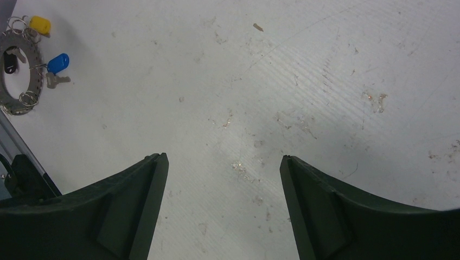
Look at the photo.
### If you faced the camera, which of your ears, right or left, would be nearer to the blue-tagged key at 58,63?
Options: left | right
right

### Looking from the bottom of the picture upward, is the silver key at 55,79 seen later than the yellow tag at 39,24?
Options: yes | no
no

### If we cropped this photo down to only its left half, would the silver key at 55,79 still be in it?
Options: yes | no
yes

